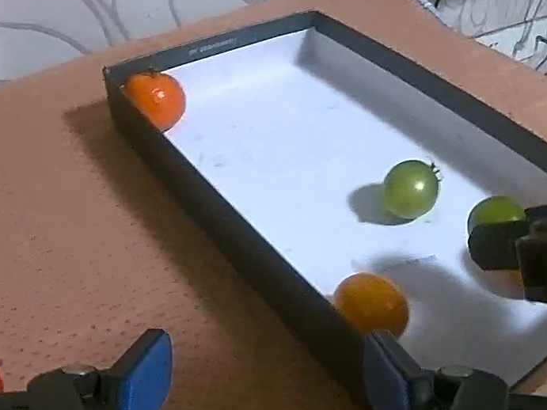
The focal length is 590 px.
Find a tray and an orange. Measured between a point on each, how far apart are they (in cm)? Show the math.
Tray: pixel (302, 110), depth ≈ 39.4 cm
Orange: pixel (369, 300), depth ≈ 23.4 cm
Difference across the image ≈ 10.4 cm
Depth difference = 39.4 − 23.4 = 16.0 cm
Total distance = √(difference across the image² + depth difference²) = √(10.4² + 16.0²) = 19.1 cm
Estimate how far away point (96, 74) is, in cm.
44.4
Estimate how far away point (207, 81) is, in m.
0.405
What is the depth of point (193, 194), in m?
0.293
